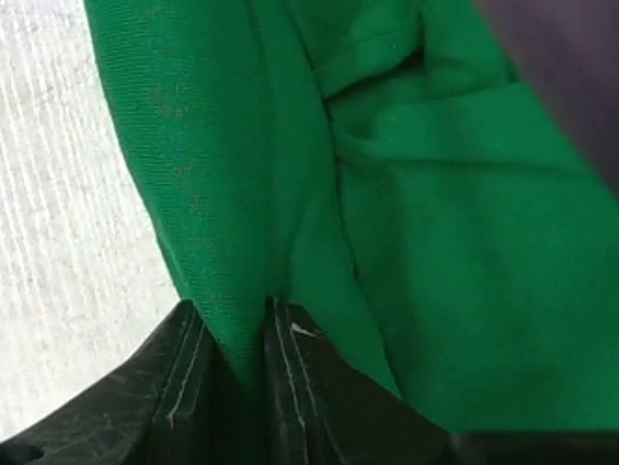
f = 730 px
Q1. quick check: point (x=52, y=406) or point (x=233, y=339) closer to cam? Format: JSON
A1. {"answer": "point (x=233, y=339)"}

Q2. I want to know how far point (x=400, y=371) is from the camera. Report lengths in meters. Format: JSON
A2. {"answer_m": 0.174}

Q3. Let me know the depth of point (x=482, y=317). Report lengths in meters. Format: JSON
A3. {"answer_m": 0.169}

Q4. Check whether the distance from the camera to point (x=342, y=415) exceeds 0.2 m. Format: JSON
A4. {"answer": false}

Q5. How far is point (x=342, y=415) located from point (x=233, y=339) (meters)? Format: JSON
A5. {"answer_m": 0.038}

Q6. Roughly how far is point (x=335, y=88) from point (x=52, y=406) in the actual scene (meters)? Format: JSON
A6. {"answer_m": 0.123}

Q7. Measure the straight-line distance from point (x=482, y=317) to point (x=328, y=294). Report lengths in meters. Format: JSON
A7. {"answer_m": 0.036}

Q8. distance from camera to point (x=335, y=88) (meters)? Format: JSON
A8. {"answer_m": 0.169}

